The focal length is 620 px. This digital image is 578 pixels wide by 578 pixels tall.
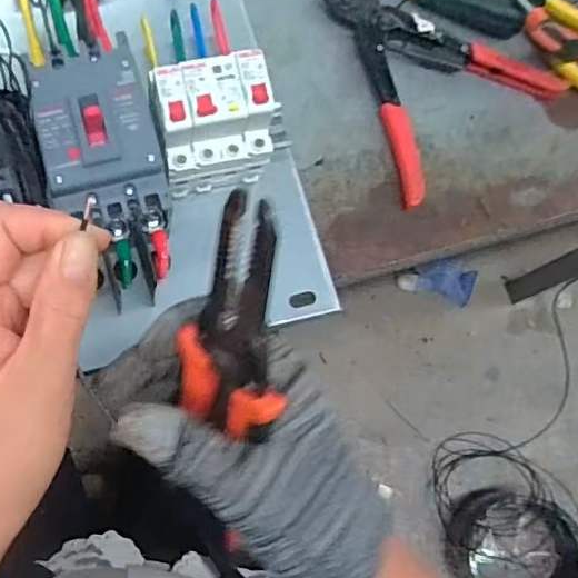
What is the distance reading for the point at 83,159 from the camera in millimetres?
395

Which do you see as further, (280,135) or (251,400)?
(280,135)

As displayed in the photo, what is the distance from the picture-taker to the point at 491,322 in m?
1.288

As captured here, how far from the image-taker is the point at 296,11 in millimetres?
558

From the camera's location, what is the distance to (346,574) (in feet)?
0.782

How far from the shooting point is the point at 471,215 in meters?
0.531

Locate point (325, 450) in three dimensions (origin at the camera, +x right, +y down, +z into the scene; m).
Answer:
(0.012, 0.063, 0.243)

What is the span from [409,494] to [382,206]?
783mm

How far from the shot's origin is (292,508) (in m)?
0.228

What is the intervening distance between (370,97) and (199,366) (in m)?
0.350

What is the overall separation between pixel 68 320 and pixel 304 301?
26.4 centimetres

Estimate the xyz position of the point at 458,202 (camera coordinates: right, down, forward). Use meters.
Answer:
(0.119, -0.059, 0.531)

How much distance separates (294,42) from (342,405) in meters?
0.741

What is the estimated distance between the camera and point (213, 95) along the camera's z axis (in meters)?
0.423

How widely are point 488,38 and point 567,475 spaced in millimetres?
970

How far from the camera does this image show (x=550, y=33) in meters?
0.548

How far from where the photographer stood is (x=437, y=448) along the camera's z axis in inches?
46.23

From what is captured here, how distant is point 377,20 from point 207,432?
42.6 centimetres

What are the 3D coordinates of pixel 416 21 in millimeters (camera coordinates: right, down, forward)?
(88, -202, 559)
